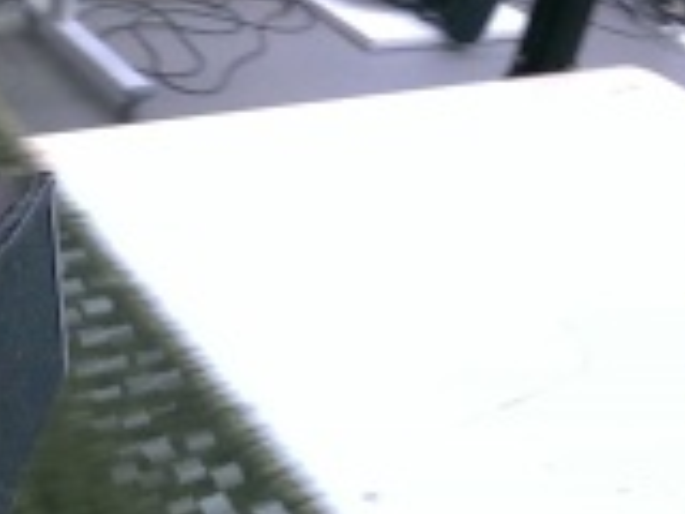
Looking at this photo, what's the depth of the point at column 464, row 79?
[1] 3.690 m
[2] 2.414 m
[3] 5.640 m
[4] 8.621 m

2

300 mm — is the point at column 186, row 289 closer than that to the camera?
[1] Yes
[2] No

2

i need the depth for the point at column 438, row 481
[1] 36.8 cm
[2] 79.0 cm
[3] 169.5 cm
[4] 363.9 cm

1

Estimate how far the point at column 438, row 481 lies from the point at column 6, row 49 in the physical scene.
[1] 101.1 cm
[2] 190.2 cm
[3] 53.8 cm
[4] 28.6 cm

2

